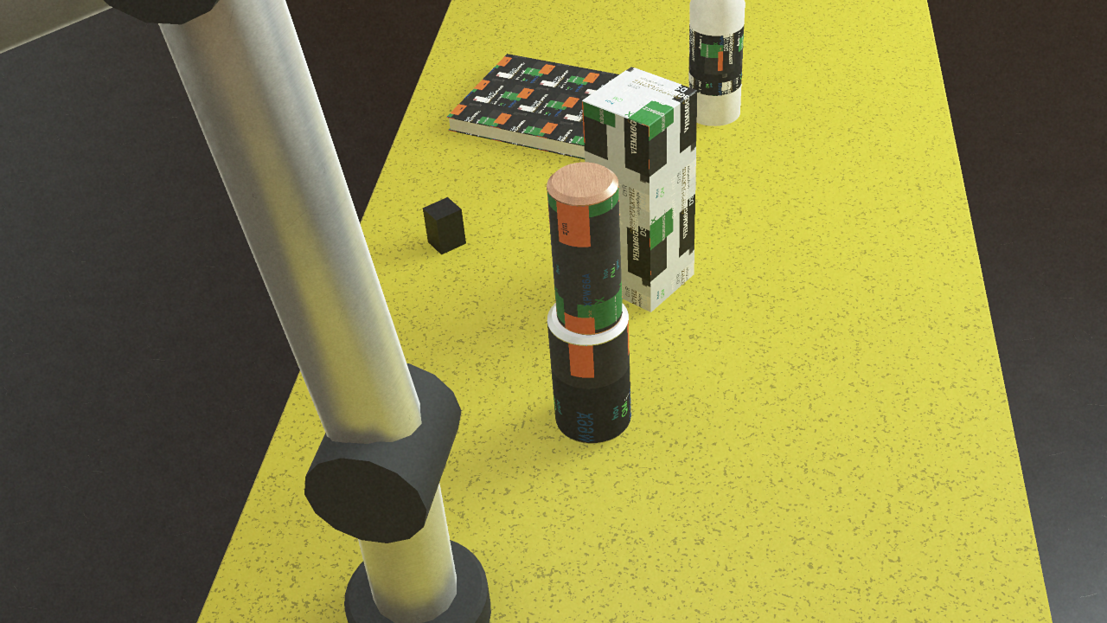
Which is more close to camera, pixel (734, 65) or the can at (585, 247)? The can at (585, 247).
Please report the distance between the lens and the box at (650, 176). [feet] 3.6 feet.
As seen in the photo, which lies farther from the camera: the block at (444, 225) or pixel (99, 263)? Pixel (99, 263).
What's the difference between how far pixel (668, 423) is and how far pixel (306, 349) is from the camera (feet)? 1.2 feet.
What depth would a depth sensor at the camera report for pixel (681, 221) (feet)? 3.8 feet.
